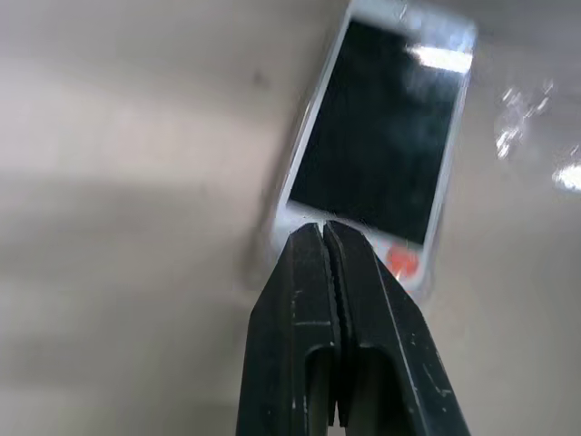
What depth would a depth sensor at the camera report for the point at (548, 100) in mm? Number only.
145
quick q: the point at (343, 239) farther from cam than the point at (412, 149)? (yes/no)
no
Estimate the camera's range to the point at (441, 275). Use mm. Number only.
115
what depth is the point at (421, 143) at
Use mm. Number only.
129
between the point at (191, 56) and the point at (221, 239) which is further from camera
point at (191, 56)
